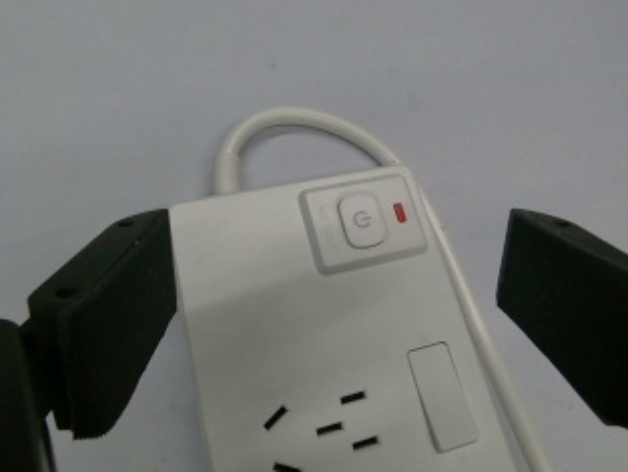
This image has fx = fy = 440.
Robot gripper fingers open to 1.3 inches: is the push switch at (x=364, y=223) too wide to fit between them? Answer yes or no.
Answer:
No
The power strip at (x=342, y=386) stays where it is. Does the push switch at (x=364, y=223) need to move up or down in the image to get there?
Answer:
Down
